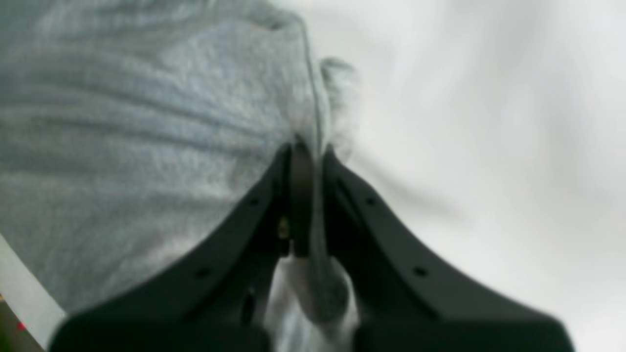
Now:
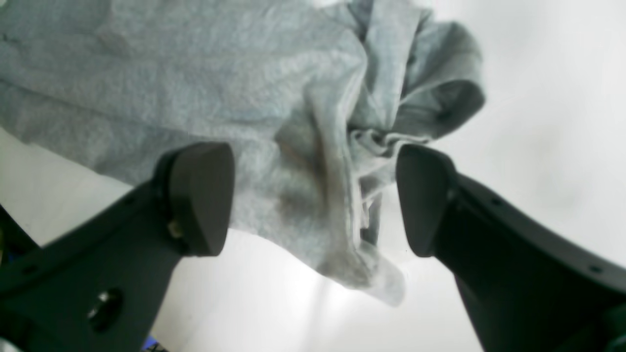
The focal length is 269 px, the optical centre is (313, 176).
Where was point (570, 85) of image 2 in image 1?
[608, 176]
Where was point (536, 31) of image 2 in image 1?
[560, 99]
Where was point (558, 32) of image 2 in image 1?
[591, 101]
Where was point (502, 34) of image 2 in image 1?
[513, 104]
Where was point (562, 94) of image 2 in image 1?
[597, 188]
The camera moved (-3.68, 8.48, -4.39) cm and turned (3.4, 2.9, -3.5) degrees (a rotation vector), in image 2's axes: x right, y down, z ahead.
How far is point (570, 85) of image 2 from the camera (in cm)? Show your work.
Same point in image 1: (608, 176)
Lens distortion: small
With the camera's turn undone = (608, 176) rotated by (-3.4, -2.9, 3.5) degrees = (580, 208)
Shift in y = 208 - 85 = 123 px
Pixels from centre = 208 - 176 = 32 px
Depth = (focal length * move down - pixels from centre * move ahead) / shift = (269 * 8.48 - 32 * (-4.39)) / 123 = (2281.12 - (-140.48)) / 123 = 2421.6 / 123 = 19.7 cm
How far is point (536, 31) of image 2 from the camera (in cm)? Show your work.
Same point in image 1: (560, 99)
Lens distortion: small
With the camera's turn undone = (560, 99) rotated by (-3.4, -2.9, 3.5) degrees = (537, 133)
Shift in y = 133 - 31 = 102 px
Pixels from centre = 133 - 176 = -43 px
Depth = (focal length * move down - pixels from centre * move ahead) / shift = (269 * 8.48 - (-43) * (-4.39)) / 102 = (2281.12 - 188.77) / 102 = 2092.35 / 102 = 20.5 cm
